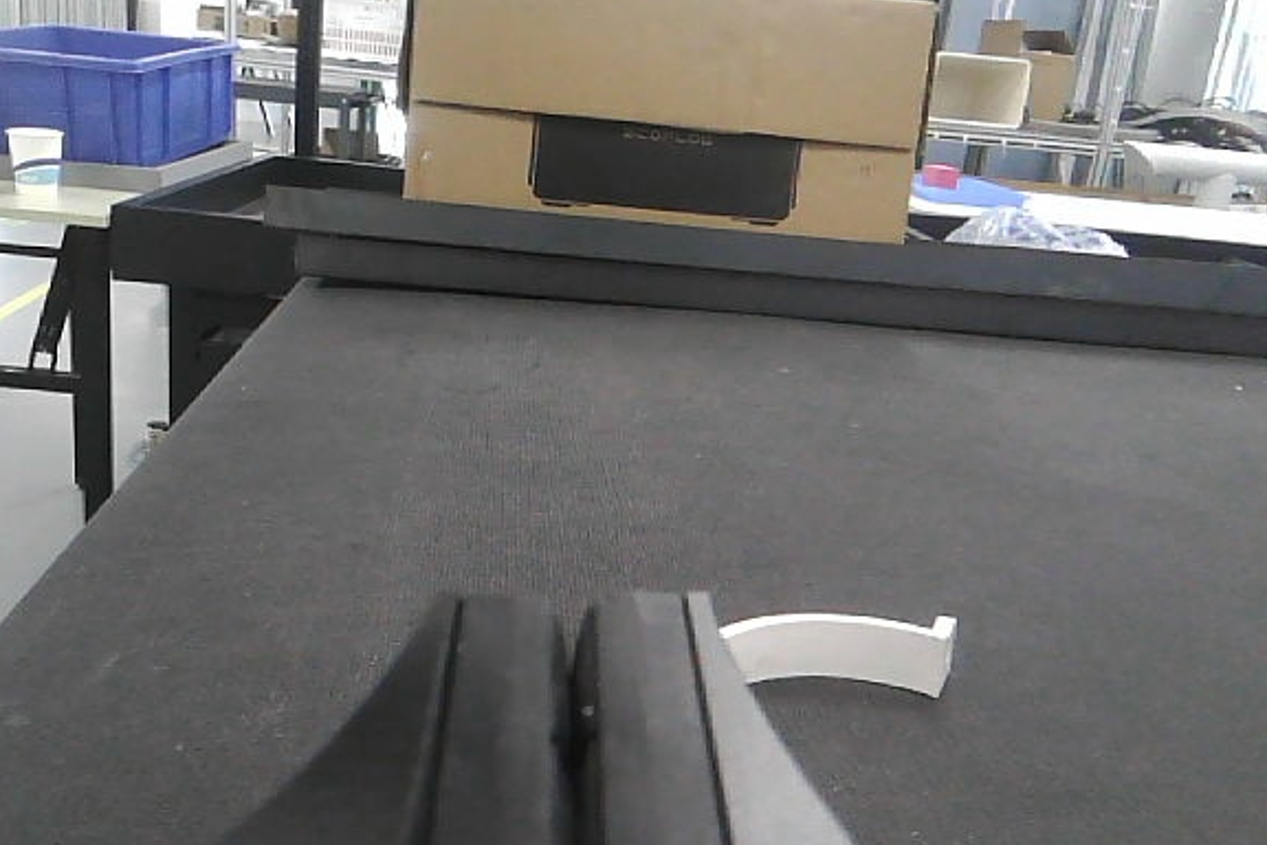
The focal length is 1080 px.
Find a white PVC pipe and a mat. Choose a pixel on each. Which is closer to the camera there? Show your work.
White PVC pipe: pixel (843, 648), depth ≈ 43.2 cm
Mat: pixel (755, 450), depth ≈ 66.0 cm
Depths: 43.2 < 66.0
Answer: white PVC pipe
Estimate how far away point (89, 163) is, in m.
1.45
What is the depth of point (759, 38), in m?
0.94
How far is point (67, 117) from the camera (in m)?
1.44
